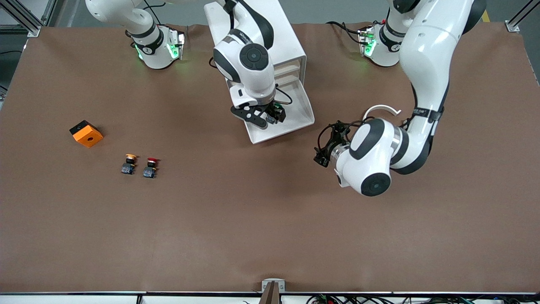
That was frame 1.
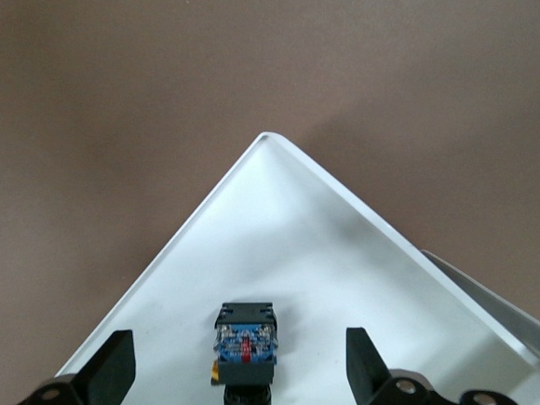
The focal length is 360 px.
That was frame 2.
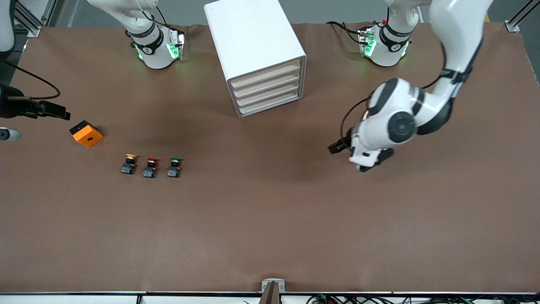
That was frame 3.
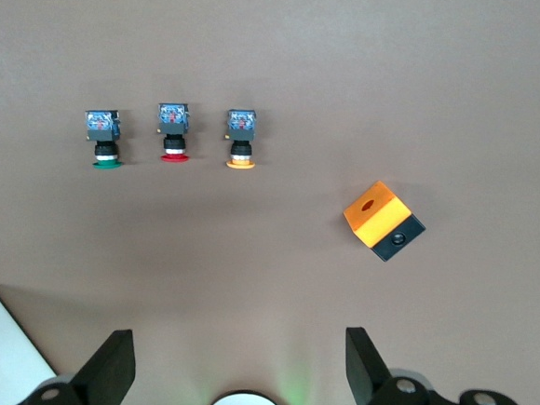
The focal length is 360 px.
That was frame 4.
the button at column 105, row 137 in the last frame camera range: 47.1 centimeters
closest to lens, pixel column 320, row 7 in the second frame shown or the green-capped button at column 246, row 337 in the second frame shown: The green-capped button at column 246, row 337 in the second frame shown
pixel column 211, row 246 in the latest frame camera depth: 56.3 centimeters
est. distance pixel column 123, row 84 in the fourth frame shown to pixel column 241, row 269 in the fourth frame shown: 32.1 centimeters
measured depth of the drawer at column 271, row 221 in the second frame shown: 21.9 centimeters
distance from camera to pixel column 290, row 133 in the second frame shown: 28.6 centimeters
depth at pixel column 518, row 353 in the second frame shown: 18.0 centimeters
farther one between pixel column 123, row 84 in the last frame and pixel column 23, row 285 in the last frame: Pixel column 23, row 285 in the last frame
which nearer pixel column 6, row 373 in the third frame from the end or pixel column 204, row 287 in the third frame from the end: Pixel column 204, row 287 in the third frame from the end
